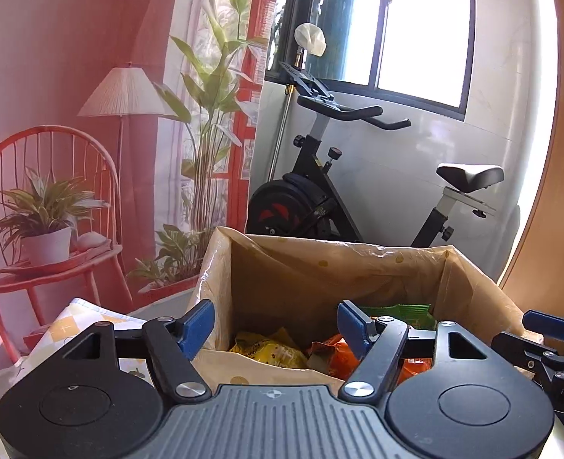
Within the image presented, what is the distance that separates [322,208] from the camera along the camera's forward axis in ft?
3.818

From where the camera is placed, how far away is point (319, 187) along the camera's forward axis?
46.08 inches

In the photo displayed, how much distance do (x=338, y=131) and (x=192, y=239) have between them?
2.921 ft

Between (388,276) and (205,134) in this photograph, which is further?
(205,134)

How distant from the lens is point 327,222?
1220 mm

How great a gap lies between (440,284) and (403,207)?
3.144ft

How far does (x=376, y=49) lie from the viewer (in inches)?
46.82

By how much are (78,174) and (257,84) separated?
64.0cm

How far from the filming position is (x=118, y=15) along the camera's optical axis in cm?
44.3

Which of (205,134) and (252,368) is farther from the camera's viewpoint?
(205,134)

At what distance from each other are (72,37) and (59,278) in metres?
0.595

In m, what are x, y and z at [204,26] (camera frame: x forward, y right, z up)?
(0.638, -0.212, 0.576)

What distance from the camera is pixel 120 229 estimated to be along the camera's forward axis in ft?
2.281

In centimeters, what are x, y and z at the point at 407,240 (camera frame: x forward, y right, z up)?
(122.2, 57.3, -5.0)

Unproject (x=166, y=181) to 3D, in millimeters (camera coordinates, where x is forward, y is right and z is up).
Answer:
(767, -329, 138)

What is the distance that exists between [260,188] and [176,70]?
730 mm

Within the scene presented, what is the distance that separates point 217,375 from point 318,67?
5.548 ft

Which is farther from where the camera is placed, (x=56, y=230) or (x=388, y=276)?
(x=56, y=230)

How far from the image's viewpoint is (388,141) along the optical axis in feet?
3.944

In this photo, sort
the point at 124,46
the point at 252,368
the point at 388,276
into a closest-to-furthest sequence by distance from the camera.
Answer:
the point at 252,368 < the point at 388,276 < the point at 124,46

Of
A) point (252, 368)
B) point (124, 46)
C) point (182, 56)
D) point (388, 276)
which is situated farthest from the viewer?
point (182, 56)

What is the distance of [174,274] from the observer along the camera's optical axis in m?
0.913

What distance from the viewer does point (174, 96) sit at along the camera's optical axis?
2.214ft
